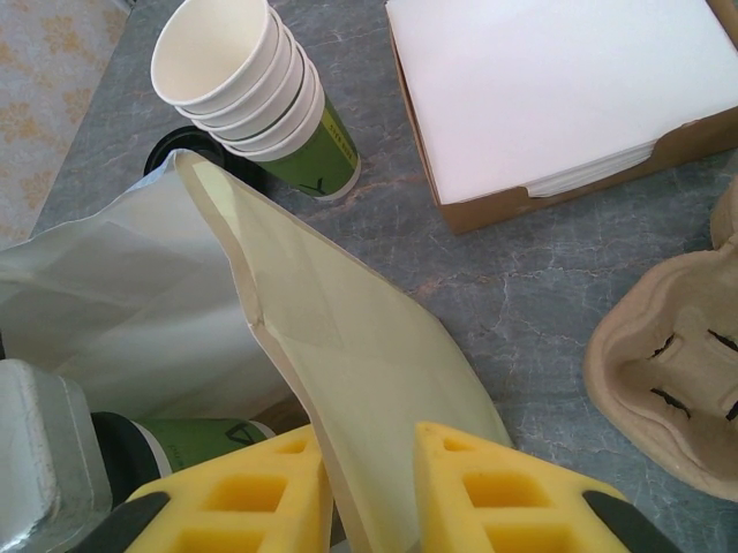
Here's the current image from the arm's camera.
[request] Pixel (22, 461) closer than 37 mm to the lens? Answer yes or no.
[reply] No.
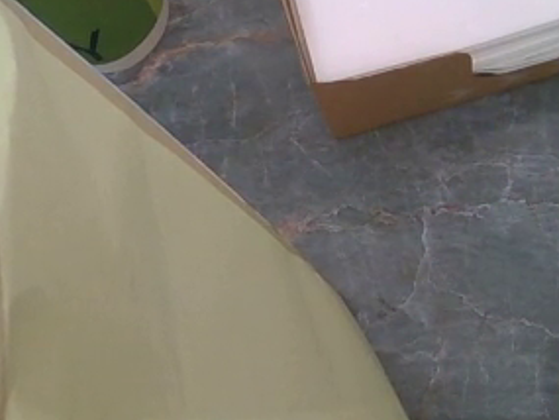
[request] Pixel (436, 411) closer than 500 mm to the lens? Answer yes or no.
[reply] Yes.
